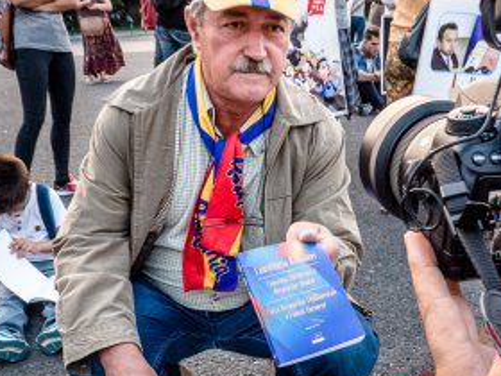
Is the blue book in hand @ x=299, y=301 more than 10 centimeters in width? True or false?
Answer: True
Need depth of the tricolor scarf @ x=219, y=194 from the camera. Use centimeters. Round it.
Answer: 205
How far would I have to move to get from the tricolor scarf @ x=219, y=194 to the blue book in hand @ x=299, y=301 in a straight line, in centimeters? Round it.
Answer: 31
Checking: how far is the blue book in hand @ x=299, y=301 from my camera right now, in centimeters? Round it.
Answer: 187
